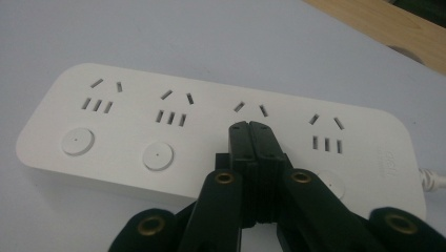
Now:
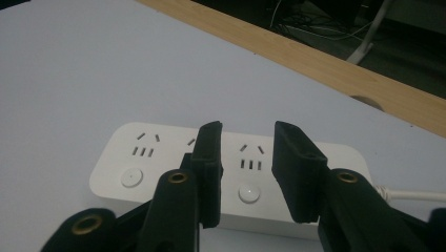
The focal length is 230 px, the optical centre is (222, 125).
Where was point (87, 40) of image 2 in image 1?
out of view
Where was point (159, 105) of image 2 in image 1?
[134, 44]
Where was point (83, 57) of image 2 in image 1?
out of view
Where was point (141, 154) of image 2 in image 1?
[94, 109]
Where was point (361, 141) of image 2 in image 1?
[395, 105]
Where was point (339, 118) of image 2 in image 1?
[369, 73]
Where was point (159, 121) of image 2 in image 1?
[132, 65]
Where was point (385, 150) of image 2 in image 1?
[426, 119]
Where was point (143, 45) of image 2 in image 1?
out of view
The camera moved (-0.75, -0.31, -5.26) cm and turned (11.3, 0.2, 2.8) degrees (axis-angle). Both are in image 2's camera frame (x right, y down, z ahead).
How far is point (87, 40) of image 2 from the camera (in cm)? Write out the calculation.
Match in image 1: out of view, so can't triangulate
Depth ≈ 33.4 cm
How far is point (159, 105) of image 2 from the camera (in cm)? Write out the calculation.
Match in image 1: (134, 44)
Lens distortion: small
Without the rotation = (134, 44) rotated by (-11.3, -0.2, -2.8) degrees = (135, 96)
Shift in x = 135 - 159 = -24 px
Pixels from centre = 135 - 222 = -87 px
Depth = (focal length * move right - pixels from centre * move ahead) / shift = (230 * (-0.75) - (-87) * (-5.26)) / (-24) = (-172.5 - 457.62) / (-24) = -630.12 / (-24) = 26.3 cm
